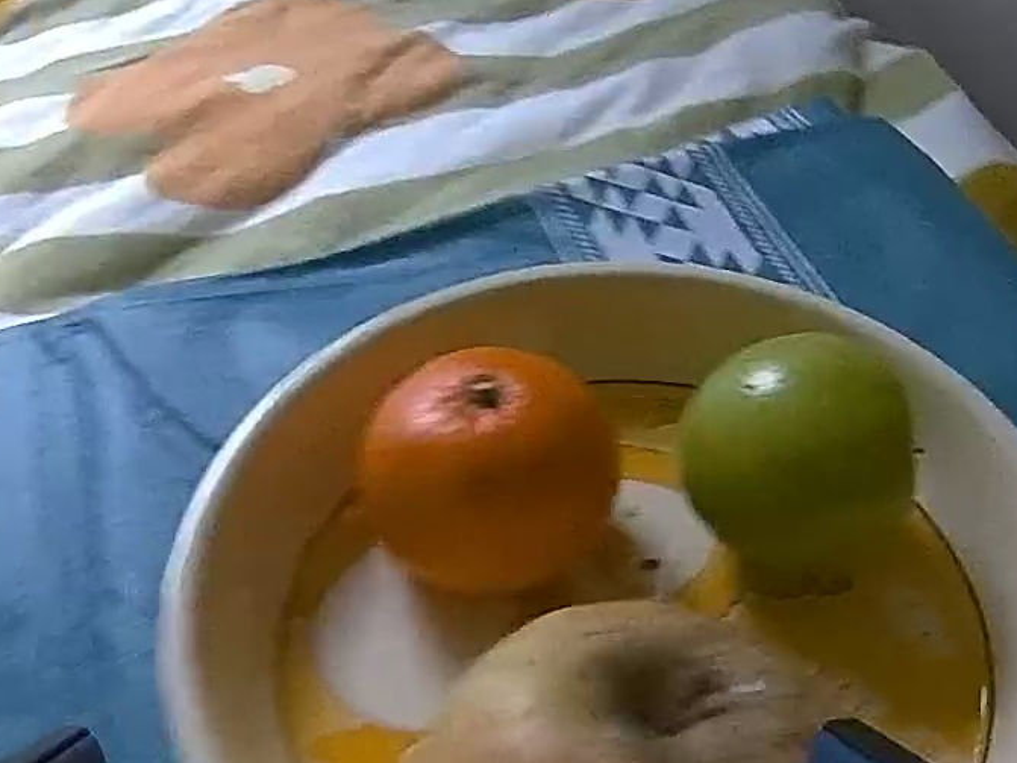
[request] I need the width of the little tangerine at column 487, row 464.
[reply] 5.7 centimeters
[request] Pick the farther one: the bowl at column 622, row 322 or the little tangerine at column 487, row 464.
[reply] the bowl
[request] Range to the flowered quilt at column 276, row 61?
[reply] 81.3 centimeters
